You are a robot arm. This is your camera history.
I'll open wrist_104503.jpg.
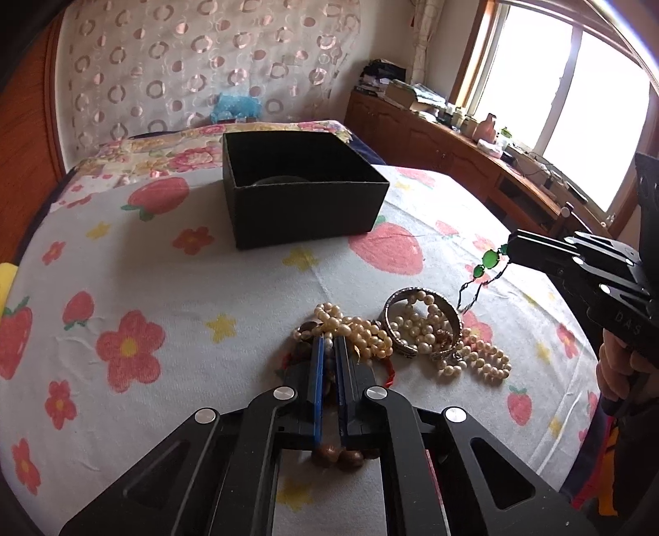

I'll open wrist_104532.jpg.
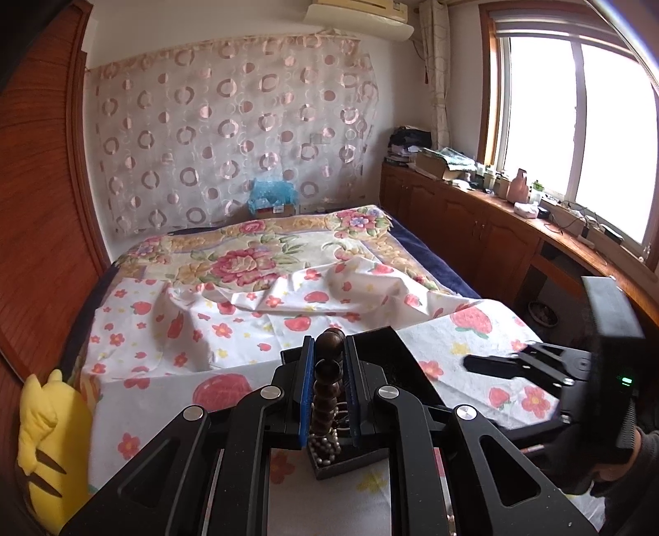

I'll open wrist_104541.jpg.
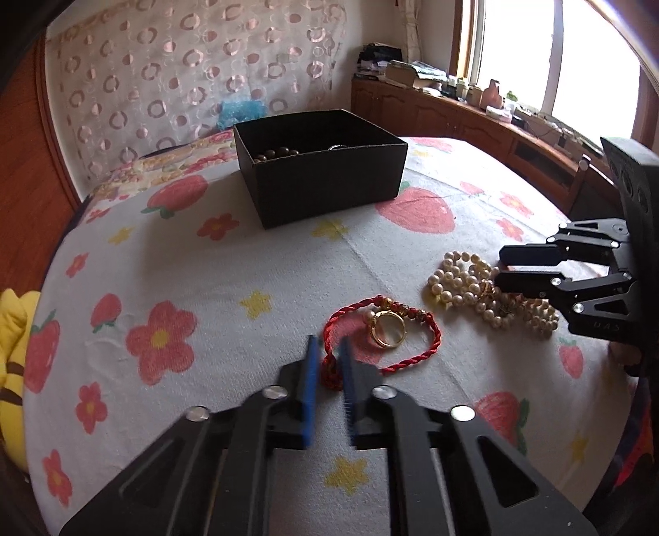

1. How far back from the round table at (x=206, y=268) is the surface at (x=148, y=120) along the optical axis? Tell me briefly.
1062 millimeters, approximately.
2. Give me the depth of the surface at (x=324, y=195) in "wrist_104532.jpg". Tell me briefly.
2046 millimeters.
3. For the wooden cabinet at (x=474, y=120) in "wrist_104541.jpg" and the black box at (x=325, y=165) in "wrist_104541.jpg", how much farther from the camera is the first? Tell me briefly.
Just about 845 millimeters.
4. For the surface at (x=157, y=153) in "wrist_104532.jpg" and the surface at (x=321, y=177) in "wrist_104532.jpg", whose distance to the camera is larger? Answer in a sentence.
That would be the surface at (x=321, y=177) in "wrist_104532.jpg".
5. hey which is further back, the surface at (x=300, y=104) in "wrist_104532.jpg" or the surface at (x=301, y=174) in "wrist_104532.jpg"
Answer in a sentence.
The surface at (x=301, y=174) in "wrist_104532.jpg", it's more distant.
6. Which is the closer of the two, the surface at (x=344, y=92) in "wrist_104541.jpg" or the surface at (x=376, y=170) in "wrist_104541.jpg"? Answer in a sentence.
That would be the surface at (x=376, y=170) in "wrist_104541.jpg".
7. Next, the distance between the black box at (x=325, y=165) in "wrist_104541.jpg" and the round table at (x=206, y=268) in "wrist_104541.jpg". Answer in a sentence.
That's roughly 112 millimeters.
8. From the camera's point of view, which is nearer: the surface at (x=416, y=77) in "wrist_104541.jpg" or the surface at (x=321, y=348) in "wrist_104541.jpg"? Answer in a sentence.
It's the surface at (x=321, y=348) in "wrist_104541.jpg".
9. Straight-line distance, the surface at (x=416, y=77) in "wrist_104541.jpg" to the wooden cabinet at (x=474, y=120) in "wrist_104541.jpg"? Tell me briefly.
Close to 533 millimeters.
